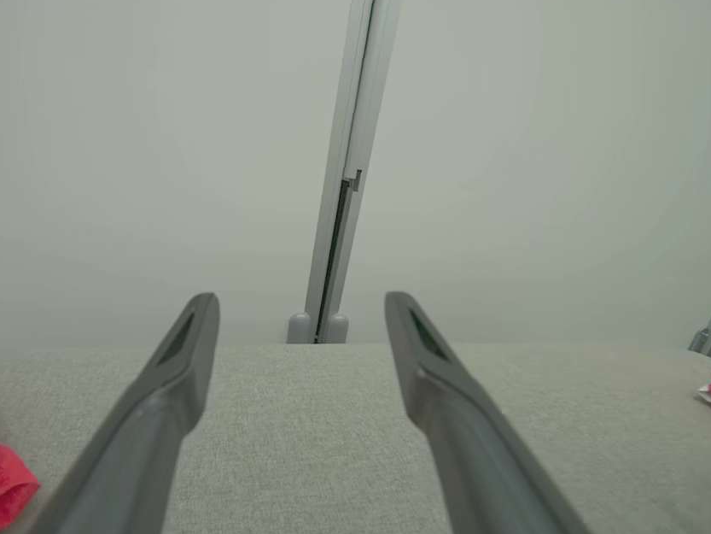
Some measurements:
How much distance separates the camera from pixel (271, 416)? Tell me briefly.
The range from the camera to pixel (271, 416) is 30.0cm.

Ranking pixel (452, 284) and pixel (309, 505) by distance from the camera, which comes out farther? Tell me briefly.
Between pixel (452, 284) and pixel (309, 505), the more distant from the lens is pixel (452, 284).

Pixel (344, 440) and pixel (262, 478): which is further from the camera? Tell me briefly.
Looking at pixel (344, 440) and pixel (262, 478), the one further back is pixel (344, 440).

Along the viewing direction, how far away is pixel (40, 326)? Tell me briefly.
In camera coordinates, pixel (40, 326) has a depth of 59.8cm.

